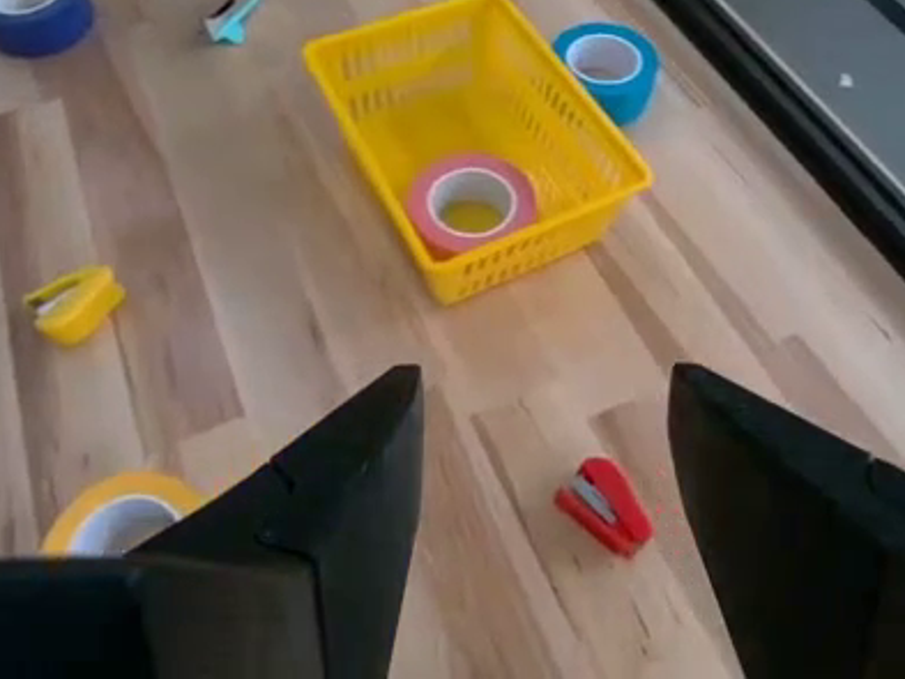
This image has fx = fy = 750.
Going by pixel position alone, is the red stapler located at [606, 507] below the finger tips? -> Yes.
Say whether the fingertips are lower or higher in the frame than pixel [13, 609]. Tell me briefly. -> The fingertips are higher in the frame.
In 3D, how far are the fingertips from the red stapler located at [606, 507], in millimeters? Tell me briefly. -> The red stapler located at [606, 507] sits 205 millimeters from the gripper's fingertips.
